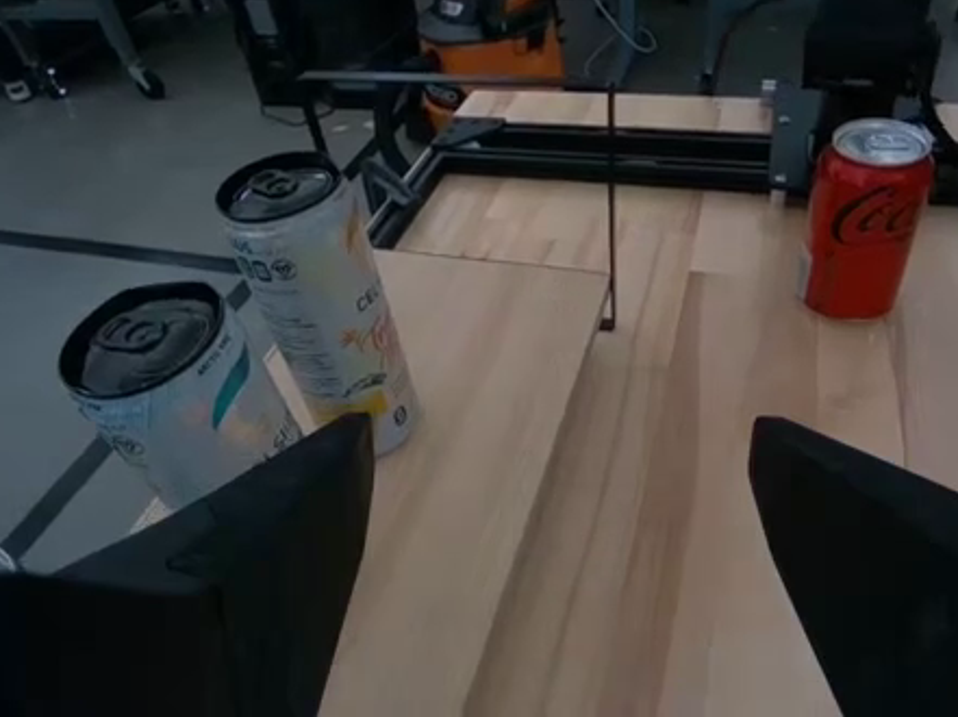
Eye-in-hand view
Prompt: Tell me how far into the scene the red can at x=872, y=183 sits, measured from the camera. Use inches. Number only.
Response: 16.0

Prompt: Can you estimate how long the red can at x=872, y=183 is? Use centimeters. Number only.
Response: 12.9

